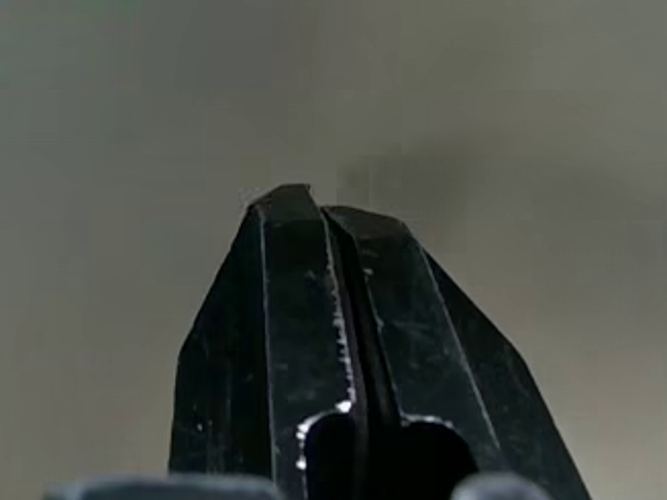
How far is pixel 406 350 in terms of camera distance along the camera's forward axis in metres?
0.068

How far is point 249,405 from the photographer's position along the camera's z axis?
0.062 meters

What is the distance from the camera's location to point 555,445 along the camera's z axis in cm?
6.5

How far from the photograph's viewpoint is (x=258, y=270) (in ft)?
0.237

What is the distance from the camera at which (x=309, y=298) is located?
2.73 inches

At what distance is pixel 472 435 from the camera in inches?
2.46

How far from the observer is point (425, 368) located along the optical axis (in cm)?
6.7

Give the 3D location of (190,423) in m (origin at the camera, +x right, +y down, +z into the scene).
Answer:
(-0.012, 0.014, 0.068)

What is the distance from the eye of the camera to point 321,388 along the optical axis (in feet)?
0.205

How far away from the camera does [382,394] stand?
0.214 feet

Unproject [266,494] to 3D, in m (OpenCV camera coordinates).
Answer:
(-0.004, 0.016, 0.054)
